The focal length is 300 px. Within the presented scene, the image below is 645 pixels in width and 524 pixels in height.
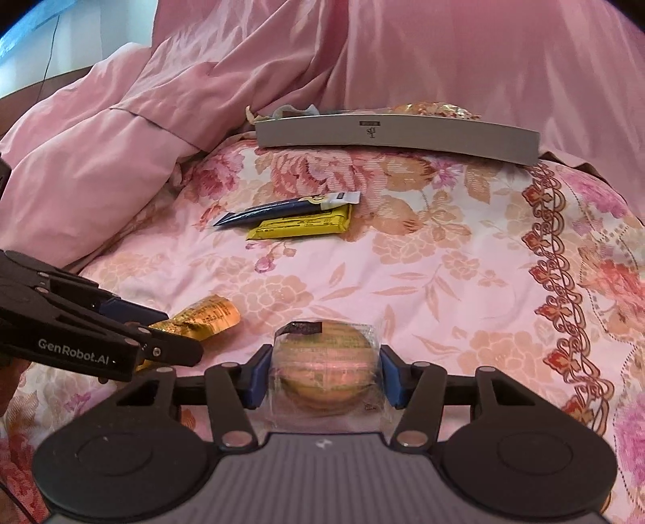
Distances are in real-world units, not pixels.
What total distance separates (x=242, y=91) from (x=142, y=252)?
29.5 cm

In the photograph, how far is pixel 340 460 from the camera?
0.165 ft

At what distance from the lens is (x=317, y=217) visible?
29.2 centimetres

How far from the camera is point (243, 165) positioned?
14.66 inches

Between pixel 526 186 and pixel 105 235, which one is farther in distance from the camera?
pixel 105 235

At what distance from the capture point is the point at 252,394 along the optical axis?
8.7 centimetres

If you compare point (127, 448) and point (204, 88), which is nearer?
point (127, 448)

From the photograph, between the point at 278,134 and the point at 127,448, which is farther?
the point at 278,134

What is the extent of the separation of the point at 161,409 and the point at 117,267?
270mm

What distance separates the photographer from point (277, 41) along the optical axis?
460 mm

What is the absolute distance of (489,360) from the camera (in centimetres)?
15.5

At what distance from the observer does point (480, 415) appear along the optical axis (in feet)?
0.199

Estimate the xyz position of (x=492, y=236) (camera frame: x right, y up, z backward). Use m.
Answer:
(0.160, 0.041, -0.253)

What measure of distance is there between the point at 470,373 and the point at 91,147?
0.461 metres

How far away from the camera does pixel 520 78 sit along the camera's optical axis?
361 mm

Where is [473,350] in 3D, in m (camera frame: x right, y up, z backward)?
(0.091, -0.044, -0.164)

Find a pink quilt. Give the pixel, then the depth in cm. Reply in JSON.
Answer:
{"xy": [100, 160], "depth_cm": 27.3}

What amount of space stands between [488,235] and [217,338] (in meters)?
0.254
